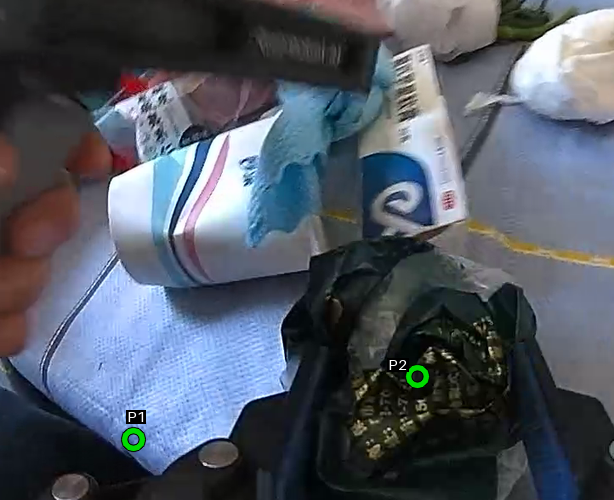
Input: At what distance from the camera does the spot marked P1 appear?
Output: 0.197 m
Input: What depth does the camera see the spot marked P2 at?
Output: 0.107 m
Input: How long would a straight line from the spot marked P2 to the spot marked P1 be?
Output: 0.141 m
